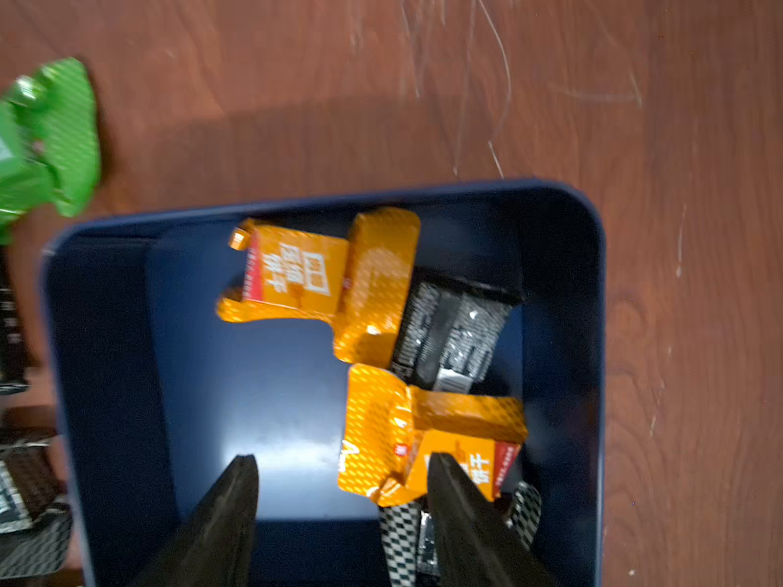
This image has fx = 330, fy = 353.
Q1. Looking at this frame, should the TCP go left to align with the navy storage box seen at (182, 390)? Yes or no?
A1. yes

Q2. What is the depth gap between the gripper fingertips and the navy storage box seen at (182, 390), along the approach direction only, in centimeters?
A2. about 7 centimeters

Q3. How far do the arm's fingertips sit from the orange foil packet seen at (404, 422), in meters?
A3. about 0.05 meters

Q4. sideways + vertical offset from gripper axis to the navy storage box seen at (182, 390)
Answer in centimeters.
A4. 9 centimeters to the left, 3 centimeters down

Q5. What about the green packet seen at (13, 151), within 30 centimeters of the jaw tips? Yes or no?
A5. yes

